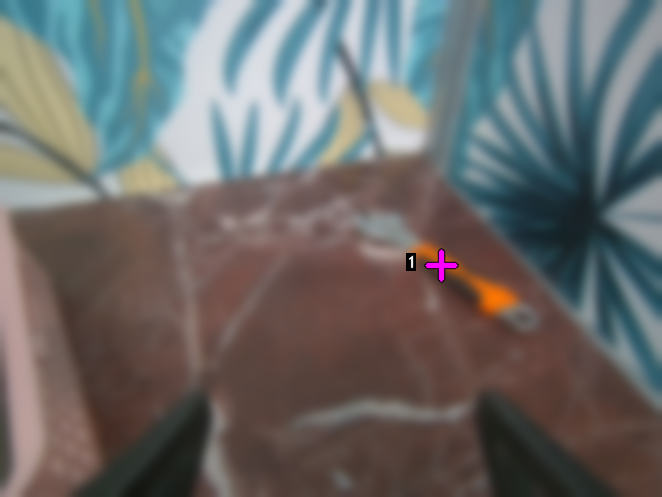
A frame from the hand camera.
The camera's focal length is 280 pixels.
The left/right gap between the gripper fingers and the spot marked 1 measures 9.7 centimeters right.
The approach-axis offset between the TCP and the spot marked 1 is 17.8 centimeters.
